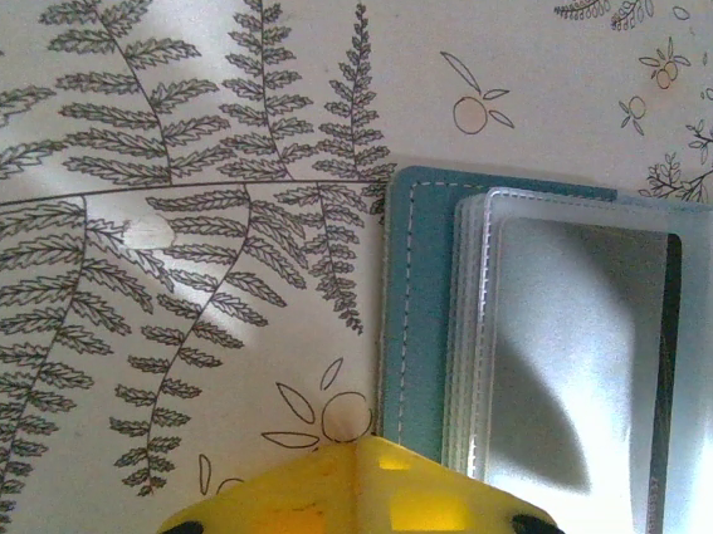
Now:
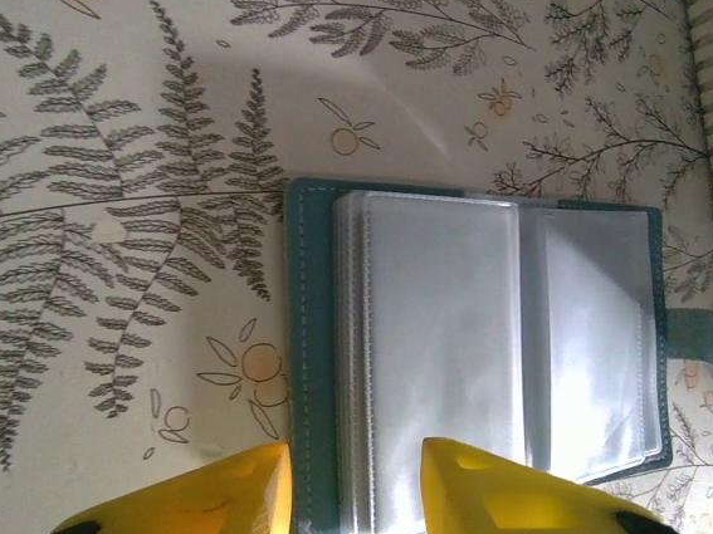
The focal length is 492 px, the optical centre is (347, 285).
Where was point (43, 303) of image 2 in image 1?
[53, 335]
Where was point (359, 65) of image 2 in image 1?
[494, 8]
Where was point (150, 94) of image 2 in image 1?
[214, 33]
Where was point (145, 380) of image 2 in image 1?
[191, 442]
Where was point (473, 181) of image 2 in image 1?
[624, 177]
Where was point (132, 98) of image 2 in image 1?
[189, 37]
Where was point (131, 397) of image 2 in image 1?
[172, 467]
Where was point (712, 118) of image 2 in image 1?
out of view
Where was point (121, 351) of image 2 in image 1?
[160, 403]
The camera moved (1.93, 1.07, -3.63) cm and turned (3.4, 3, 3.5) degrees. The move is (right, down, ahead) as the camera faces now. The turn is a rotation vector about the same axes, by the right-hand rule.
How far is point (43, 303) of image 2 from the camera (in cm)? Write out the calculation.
In image 1: (53, 335)
Lens distortion: small
With the camera's turn undone = (53, 335) rotated by (-3.4, -3, -3.5) degrees = (19, 386)
Disparity in y = 386 − 303 = 83 px
Pixels from centre = 386 − 285 = 101 px
Depth = (focal length × move down − pixels from centre × move ahead) / disparity = (492 × 1.07 − 101 × (-3.63)) / 83 = (526.44 − (-366.63)) / 83 = 893.07 / 83 = 10.8 cm
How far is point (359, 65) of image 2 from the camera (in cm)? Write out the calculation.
In image 1: (494, 8)
Lens distortion: small
With the camera's turn undone = (494, 8) rotated by (-3.4, -3, -3.5) degrees = (447, 41)
Disparity in x = 447 − 359 = 88 px
Pixels from centre = 447 − 347 = 100 px
Depth = (focal length × move right − pixels from centre × move ahead) / disparity = (492 × 1.93 − 100 × (-3.63)) / 88 = (949.56 − (-363)) / 88 = 1312.56 / 88 = 14.9 cm
